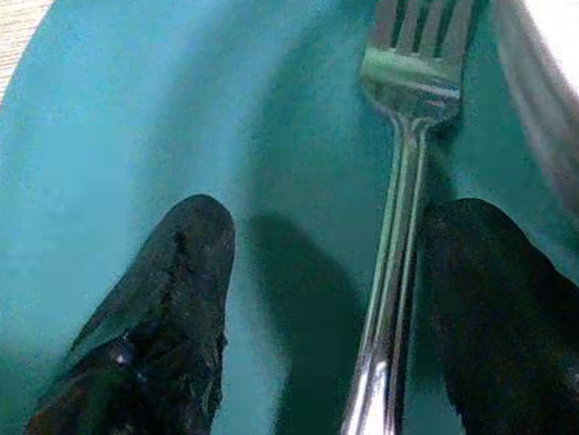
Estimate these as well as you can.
Pixel (409, 212) appears at a camera distance of 108 mm.
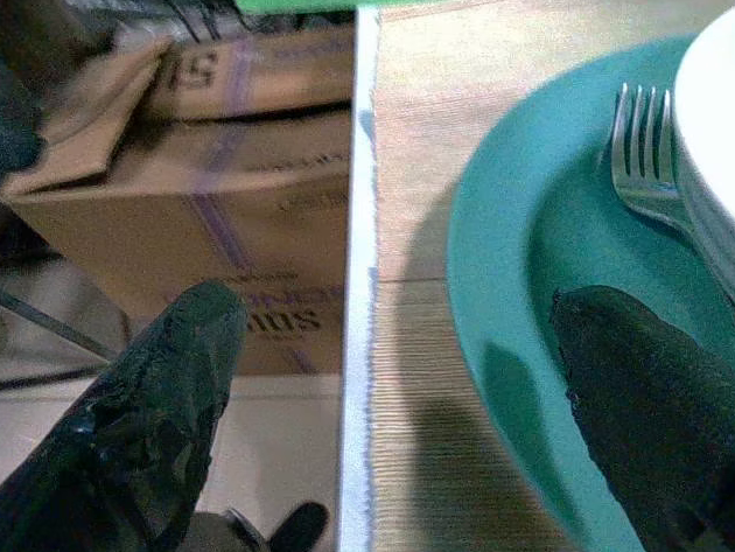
The fork at (642, 155) appears at a camera distance of 165 mm.
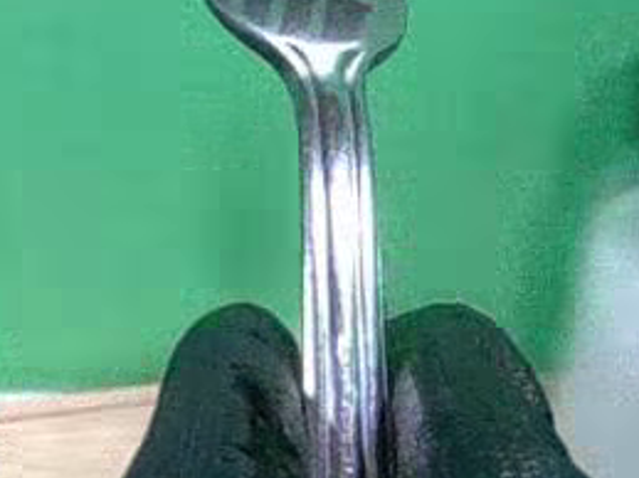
Pixel (393, 368) appears at a camera distance of 87 mm.
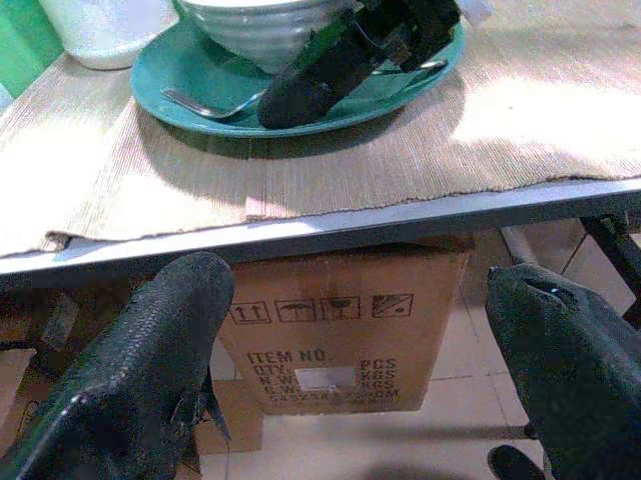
The cardboard box at (331, 331) appears at a camera distance of 537 mm.
